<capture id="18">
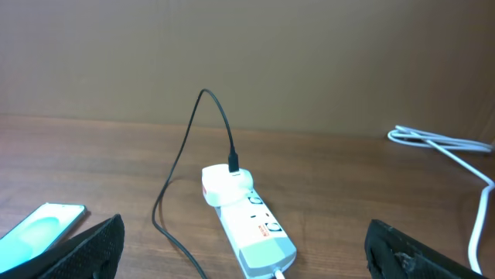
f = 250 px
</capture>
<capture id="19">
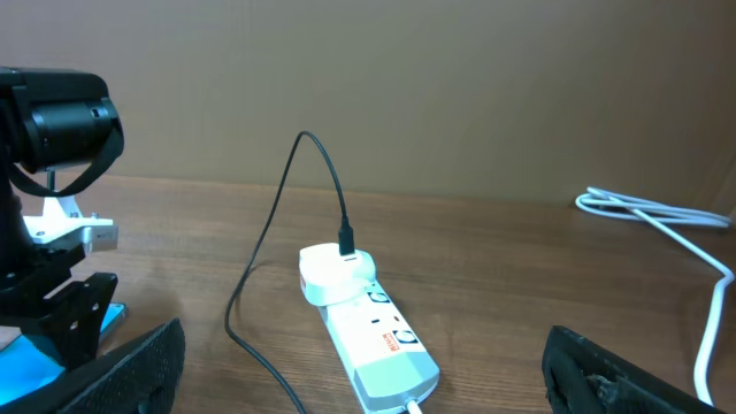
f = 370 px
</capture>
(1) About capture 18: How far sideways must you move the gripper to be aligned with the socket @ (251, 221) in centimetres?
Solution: Roughly 0.7 centimeters right.
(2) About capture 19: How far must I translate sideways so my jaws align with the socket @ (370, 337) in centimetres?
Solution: It's 0.4 centimeters right.
